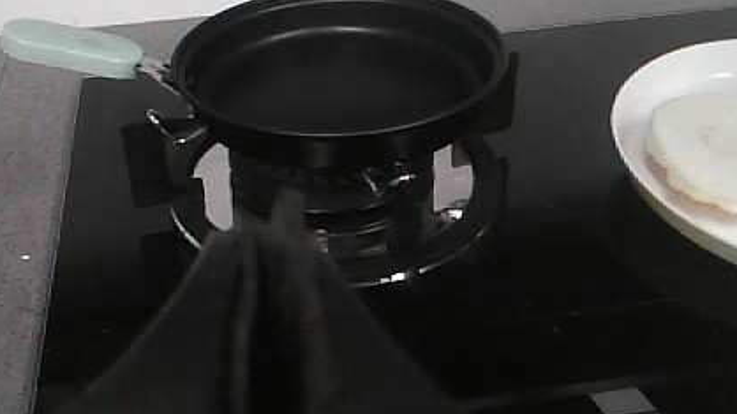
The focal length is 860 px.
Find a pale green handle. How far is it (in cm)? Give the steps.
Pixel: (37, 41)
Opposite edges: (2, 34), (137, 61)
Size in pixels = sqrt((137 - 2)^2 + (61 - 34)^2) = 138 px
Actual size ≈ 6.1 cm
Distance = focal length * actual size / size in pixels = 860 * 6.1 / 138 = 38.0 cm
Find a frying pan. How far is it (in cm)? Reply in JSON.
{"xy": [316, 76], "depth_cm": 46.7}
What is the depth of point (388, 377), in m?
0.080
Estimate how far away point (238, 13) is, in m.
0.483
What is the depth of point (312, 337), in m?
0.088
